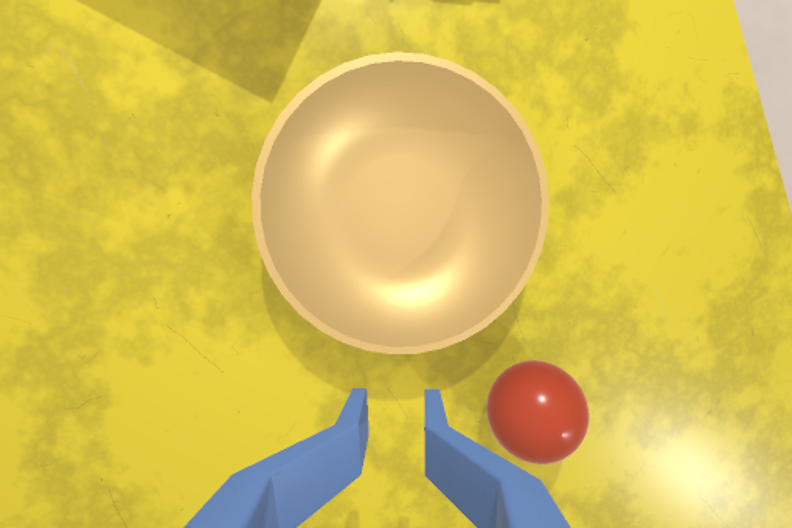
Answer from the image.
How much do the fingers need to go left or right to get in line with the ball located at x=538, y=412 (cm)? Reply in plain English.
Relative to the jaws, the side-to-side position of the ball located at x=538, y=412 is 5.2 centimetres to the right.
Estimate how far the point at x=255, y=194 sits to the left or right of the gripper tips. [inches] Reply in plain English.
For the fingers to line up with the point at x=255, y=194, the hand should shift 2.1 inches to the left.
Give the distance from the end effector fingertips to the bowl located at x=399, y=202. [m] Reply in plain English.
Distance from the claw tips to the bowl located at x=399, y=202 is estimated at 0.094 metres.
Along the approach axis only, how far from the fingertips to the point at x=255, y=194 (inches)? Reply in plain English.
The axial distance from the jaws to the point at x=255, y=194 is 1.9 inches.
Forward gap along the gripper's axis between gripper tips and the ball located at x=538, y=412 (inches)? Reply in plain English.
The forward offset of the ball located at x=538, y=412 from the gripper's fingertips along the gripper's pointing direction is 1.6 inches.
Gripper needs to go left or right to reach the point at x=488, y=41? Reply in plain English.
Relative to the gripper, the point at x=488, y=41 is on the right.
